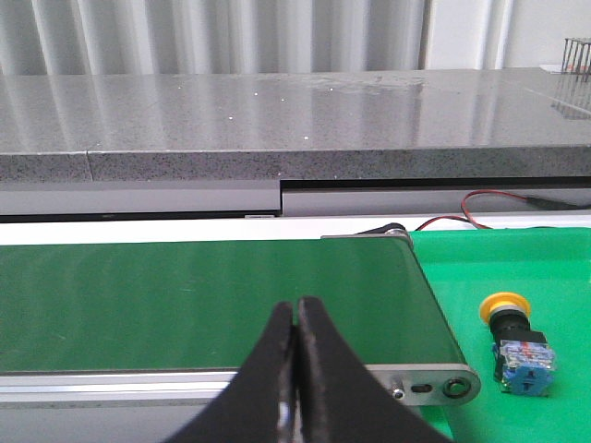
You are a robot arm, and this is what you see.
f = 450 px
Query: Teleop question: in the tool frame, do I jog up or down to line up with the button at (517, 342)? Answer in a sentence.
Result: To aim directly at the button at (517, 342), the end effector must shift, in its own frame, down.
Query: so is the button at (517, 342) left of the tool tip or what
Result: no
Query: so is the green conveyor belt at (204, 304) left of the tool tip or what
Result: yes
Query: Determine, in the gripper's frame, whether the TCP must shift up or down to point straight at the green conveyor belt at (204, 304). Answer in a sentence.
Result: For pointing at the green conveyor belt at (204, 304), the required vertical shift in the gripper frame is down.
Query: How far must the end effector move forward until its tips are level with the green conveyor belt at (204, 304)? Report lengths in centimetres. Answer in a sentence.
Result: Counting only the direction the gripper points, the green conveyor belt at (204, 304) is ahead of the jaw tips by 17.8 centimetres.
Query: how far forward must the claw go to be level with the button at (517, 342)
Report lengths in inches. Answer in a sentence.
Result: Only counting the approach direction, the button at (517, 342) is forward of the fingertip plane by 6.9 inches.
